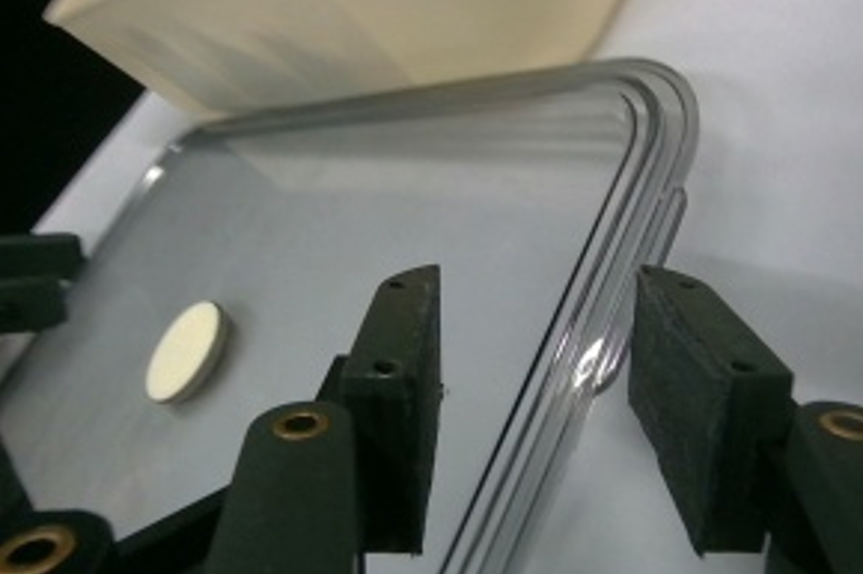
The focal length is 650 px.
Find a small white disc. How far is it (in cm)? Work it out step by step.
Position in the image: (188, 349)
Edges: (152, 399), (220, 308)
Apparent span = sqrt((220 - 152)**2 + (399 - 308)**2) = 114 px
True span ~ 3.5 cm
Distance from the camera = focal length * true span / apparent span = 650 * 3.5 / 114 = 20.0 cm
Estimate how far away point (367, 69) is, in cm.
20.8
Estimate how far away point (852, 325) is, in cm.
10.4
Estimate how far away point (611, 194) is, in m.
0.141
